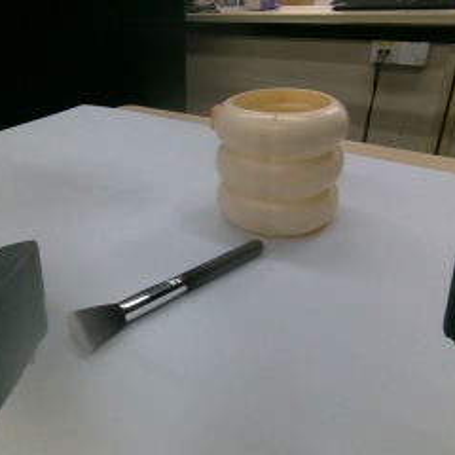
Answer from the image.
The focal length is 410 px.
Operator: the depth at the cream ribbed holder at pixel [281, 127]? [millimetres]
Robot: That's 280 mm.
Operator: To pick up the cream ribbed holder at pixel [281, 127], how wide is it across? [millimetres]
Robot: Maybe 96 mm.
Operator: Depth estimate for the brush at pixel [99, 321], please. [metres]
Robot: I'd say 0.240 m.
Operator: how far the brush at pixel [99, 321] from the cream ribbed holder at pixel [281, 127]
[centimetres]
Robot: approx 17.2 cm
